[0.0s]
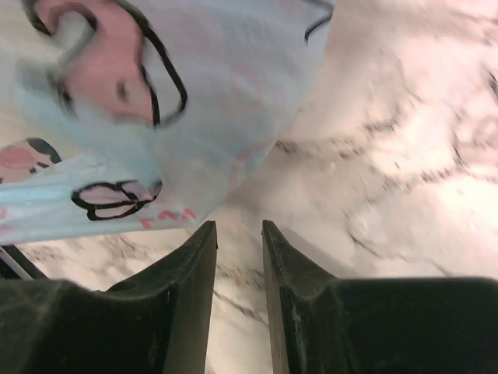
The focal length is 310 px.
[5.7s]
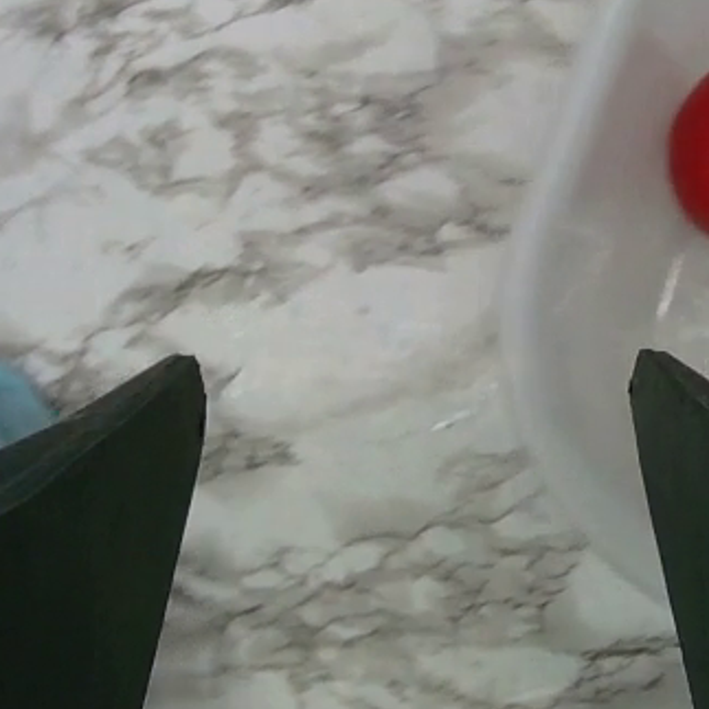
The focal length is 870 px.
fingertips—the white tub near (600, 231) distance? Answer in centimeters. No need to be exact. 16
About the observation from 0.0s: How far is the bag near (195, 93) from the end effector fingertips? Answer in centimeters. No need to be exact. 7
